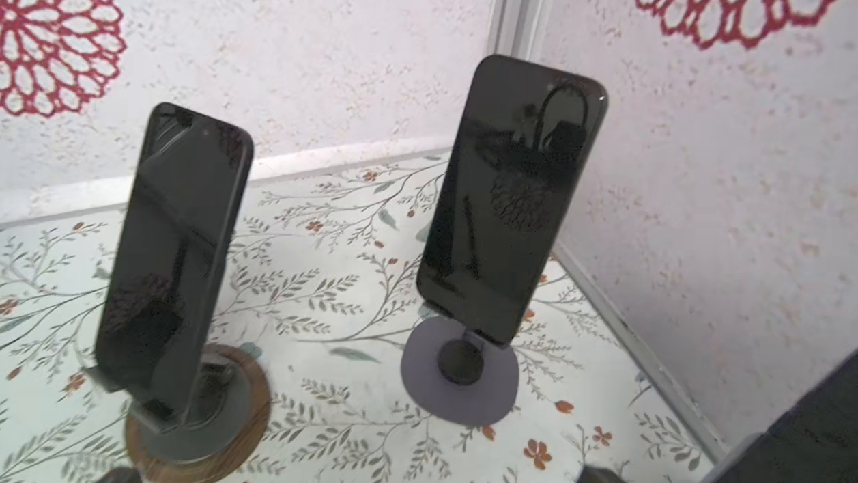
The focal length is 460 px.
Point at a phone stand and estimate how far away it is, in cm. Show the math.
Location: (460, 374)
Endpoints: (404, 348), (514, 401)
Span in the image = sqrt((514 - 404)^2 + (401 - 348)^2) = 122 px
Actual span ≈ 8.3 cm
Depth = focal length * actual span / span in the image = 460 * 8.3 / 122 = 31.3 cm
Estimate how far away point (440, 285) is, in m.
0.294
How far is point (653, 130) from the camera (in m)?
0.361
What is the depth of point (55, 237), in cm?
43.0
